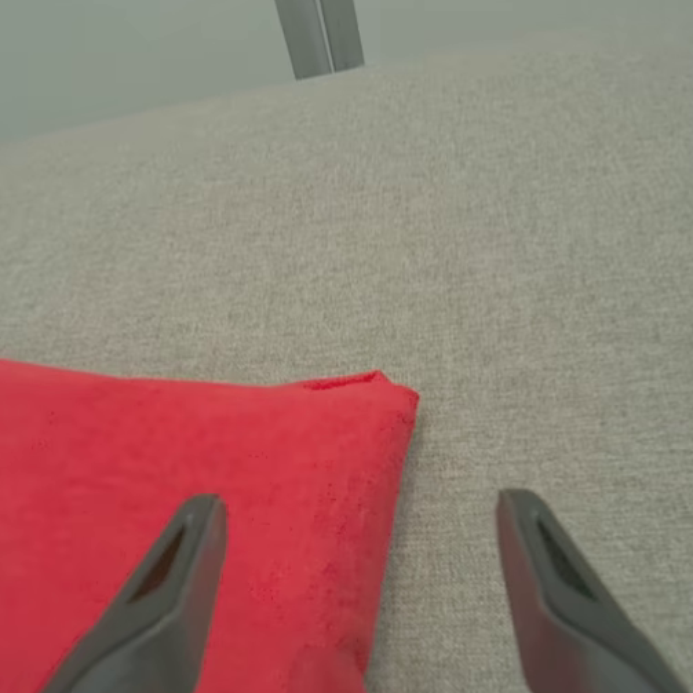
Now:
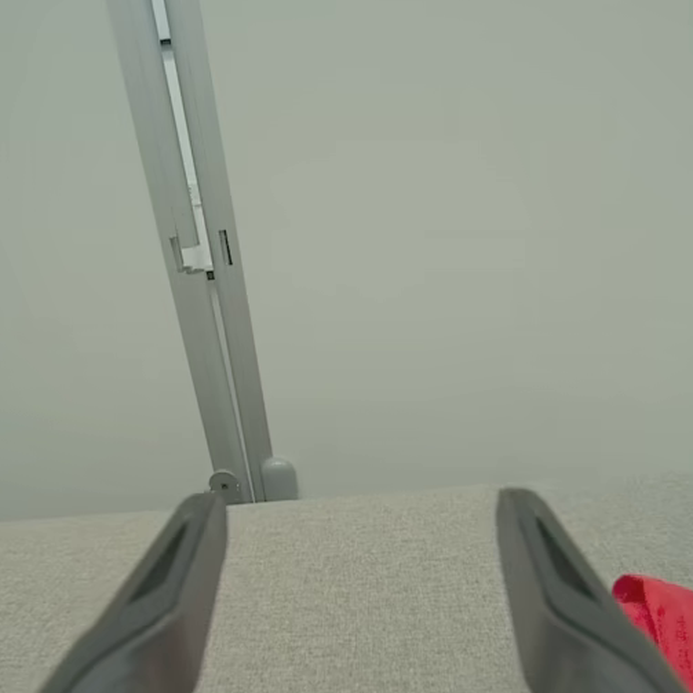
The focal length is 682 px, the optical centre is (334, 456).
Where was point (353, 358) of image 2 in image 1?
out of view
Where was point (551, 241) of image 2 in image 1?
out of view
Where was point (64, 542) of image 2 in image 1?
[168, 117]
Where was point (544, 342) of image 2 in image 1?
out of view
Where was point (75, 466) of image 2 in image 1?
[146, 99]
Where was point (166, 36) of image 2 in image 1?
out of view
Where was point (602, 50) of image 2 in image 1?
out of view
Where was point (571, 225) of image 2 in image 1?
out of view
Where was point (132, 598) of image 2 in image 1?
on the gripper
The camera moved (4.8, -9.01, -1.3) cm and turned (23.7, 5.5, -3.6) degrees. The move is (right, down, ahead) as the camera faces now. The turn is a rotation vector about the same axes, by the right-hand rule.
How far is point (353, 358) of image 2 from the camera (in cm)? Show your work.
In image 1: out of view, so can't triangulate
Depth: about 74.9 cm
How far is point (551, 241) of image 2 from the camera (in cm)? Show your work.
In image 1: out of view, so can't triangulate
Depth: about 68.3 cm
